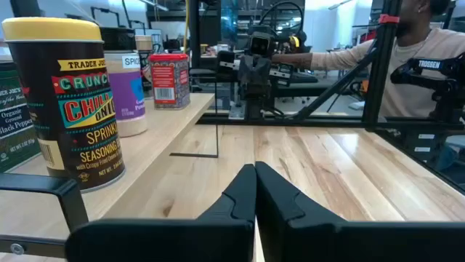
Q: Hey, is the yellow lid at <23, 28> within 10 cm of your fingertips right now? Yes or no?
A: No
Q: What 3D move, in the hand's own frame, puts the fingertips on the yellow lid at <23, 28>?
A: 12.6 cm to the left, then 6.6 cm up, then 4.3 cm forward
